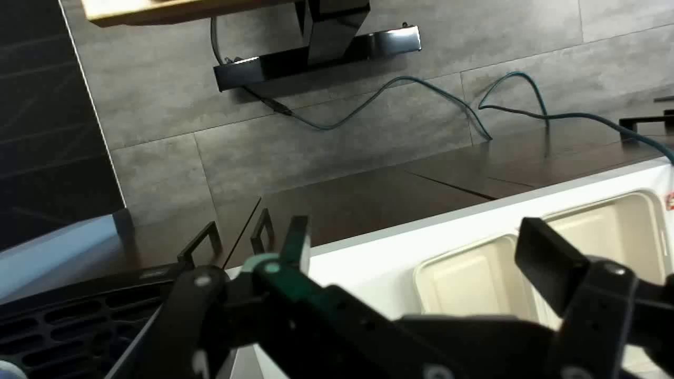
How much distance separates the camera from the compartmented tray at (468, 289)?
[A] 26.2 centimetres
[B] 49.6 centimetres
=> [B]
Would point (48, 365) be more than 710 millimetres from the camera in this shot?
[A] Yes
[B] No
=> [B]
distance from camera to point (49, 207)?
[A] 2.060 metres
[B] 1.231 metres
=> [B]
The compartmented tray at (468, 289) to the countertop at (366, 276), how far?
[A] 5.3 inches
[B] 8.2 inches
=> [A]
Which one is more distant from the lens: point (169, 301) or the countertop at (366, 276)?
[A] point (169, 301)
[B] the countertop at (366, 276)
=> [B]
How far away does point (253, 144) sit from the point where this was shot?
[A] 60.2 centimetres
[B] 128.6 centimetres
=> [B]
